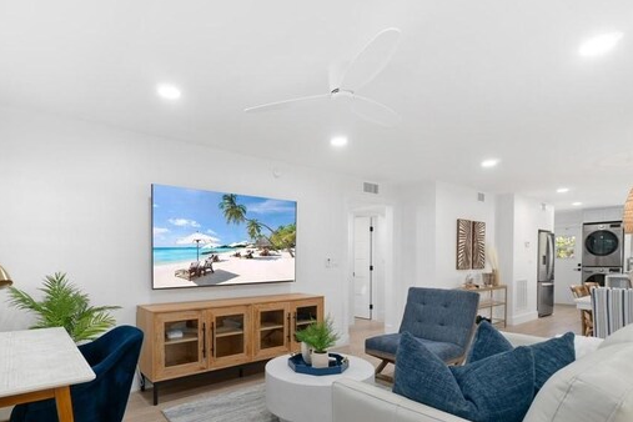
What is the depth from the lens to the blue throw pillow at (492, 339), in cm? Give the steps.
Edges: (465, 363), (513, 346)
True size parallel to the image plane: about 23.1 cm
Size in the image = sqrt((513 - 465)^2 + (363 - 346)^2) = 51 px
Focal length: about 370 px
Depth = focal length * true size / size in the image = 370 * 23.1 / 51 = 167.6 cm
